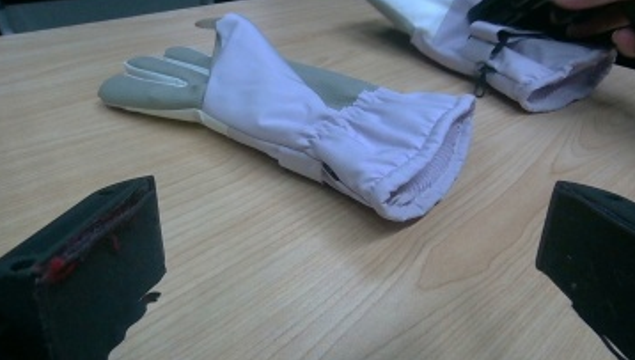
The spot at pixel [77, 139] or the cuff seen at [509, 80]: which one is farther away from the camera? cuff seen at [509, 80]
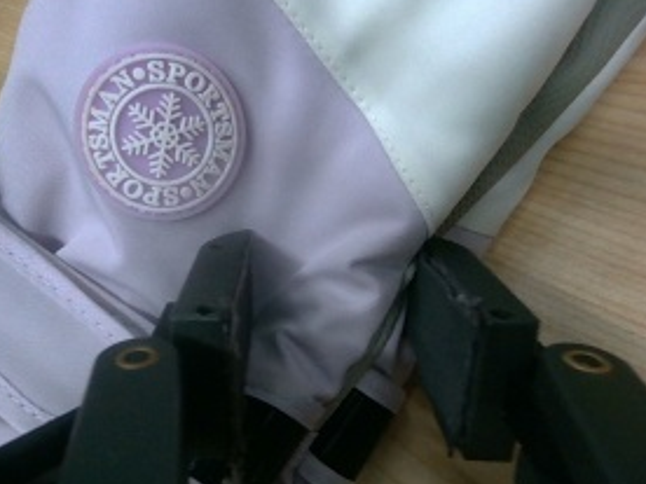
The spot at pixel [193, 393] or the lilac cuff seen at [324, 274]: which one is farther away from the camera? lilac cuff seen at [324, 274]
